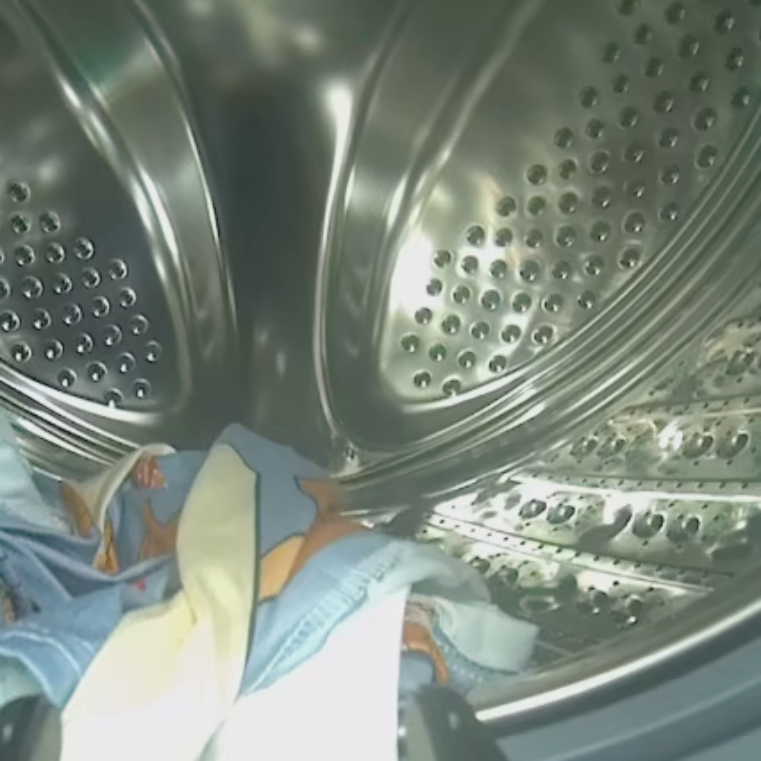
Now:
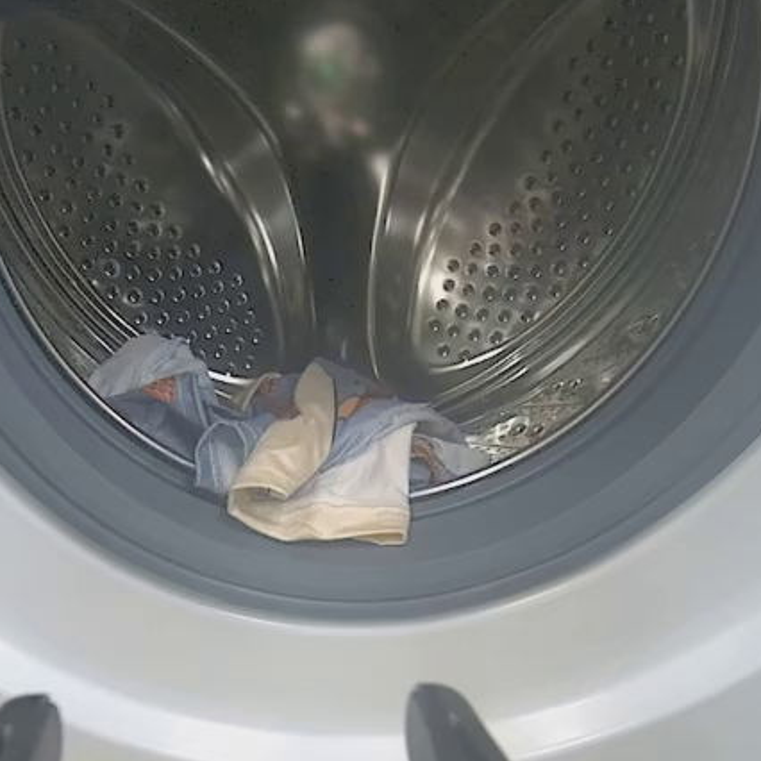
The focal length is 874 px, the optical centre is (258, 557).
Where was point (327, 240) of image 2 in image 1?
[255, 213]
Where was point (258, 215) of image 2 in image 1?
[146, 172]
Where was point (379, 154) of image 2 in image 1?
[338, 80]
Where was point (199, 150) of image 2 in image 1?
[51, 66]
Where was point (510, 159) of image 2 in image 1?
[526, 108]
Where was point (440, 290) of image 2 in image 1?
[420, 294]
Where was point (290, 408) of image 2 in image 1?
[164, 569]
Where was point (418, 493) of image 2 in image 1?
[418, 754]
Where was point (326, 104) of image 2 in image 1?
out of view
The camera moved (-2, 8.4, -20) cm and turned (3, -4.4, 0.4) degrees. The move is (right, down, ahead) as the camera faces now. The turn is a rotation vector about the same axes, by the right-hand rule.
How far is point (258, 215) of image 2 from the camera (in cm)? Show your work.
In image 1: (146, 172)
Lens distortion: small
Corrected for the turn = (146, 172) rotated by (-3, 4.4, -0.4) degrees = (213, 228)
Shift in x = 213 - 258 = -45 px
Pixels from centre = 213 - 258 = -45 px
Depth = (focal length * move right - pixels from centre * move ahead) / shift = (874 * (-2) - (-45) * (-20)) / (-45) = (-1748 - 900) / (-45) = -2648 / (-45) = 58.8 cm
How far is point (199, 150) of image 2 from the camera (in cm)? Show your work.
In image 1: (51, 66)
Lens distortion: too large to triangulate
Depth by eye ≈ 55.7 cm
